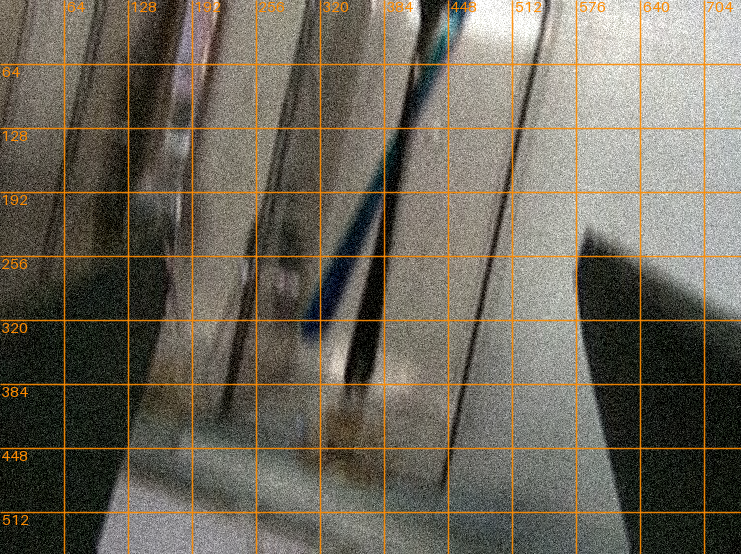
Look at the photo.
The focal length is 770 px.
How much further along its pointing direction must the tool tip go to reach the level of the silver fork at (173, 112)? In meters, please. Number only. 0.141
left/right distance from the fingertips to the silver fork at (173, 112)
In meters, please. 0.091 left
